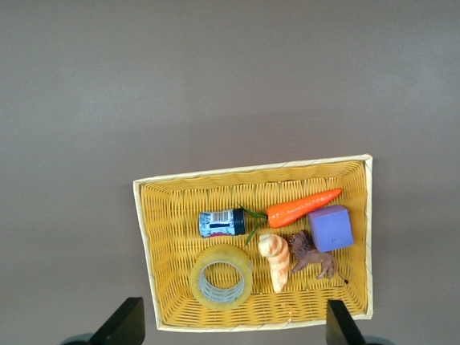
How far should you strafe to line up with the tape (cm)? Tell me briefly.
Just about 5.8 cm to the left.
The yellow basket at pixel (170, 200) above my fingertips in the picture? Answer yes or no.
Yes.
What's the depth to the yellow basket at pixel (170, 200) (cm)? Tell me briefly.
56.5 cm.
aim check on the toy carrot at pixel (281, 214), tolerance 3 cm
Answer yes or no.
No.
